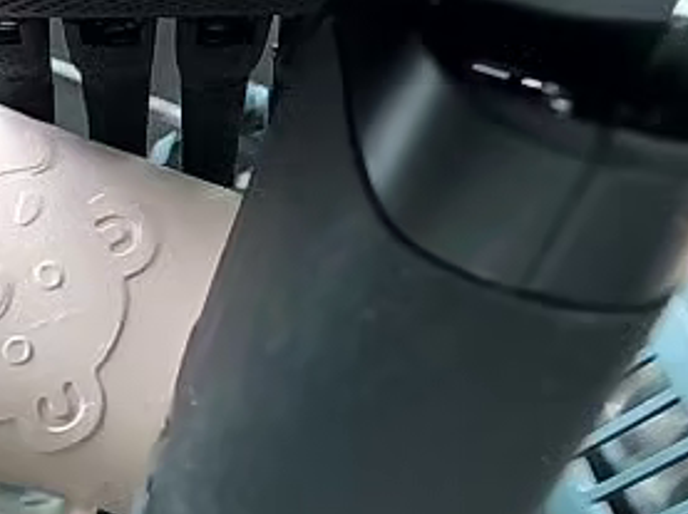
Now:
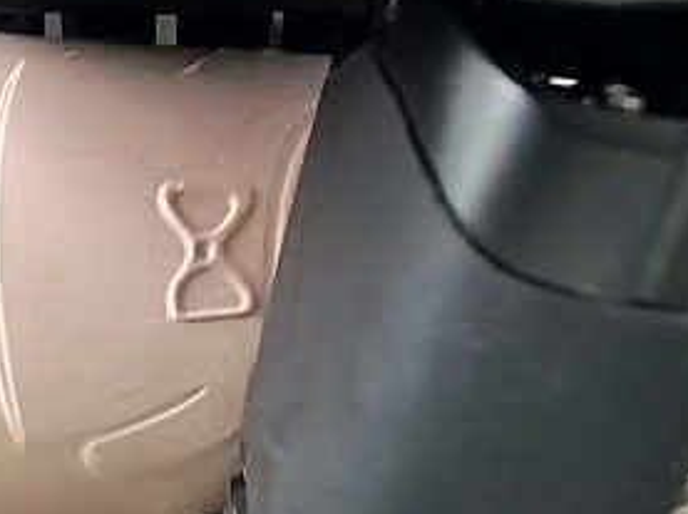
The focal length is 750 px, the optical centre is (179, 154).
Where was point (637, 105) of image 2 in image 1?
on the gripper
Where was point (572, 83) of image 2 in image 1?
on the gripper
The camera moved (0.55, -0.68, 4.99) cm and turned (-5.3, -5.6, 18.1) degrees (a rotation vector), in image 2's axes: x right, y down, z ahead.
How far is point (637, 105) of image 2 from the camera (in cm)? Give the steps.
Match in image 1: it moves with the camera, so can't triangulate
Estimated depth ≈ 6.0 cm
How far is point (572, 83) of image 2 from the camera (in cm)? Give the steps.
Match in image 1: it moves with the camera, so can't triangulate
Estimated depth ≈ 6.2 cm
